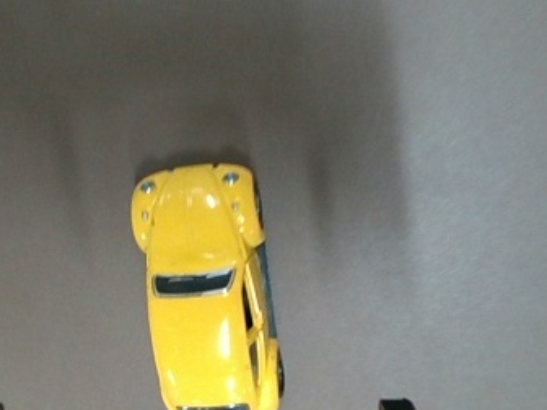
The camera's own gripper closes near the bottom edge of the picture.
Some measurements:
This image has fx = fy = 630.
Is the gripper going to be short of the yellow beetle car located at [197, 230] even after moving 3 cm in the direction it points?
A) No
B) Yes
B) Yes
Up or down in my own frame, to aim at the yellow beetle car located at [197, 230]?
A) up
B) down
A) up
